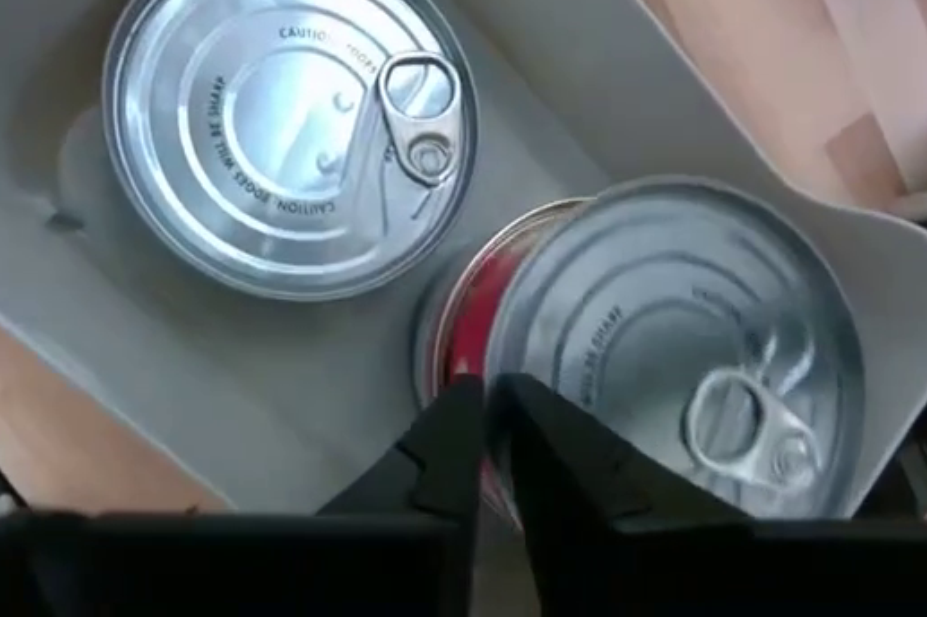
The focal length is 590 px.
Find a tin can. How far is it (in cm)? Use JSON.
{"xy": [293, 121], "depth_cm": 14.8}
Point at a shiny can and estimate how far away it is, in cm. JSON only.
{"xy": [687, 386], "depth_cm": 11.6}
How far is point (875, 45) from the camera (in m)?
0.23
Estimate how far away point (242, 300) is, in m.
0.17
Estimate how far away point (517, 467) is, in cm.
9.6
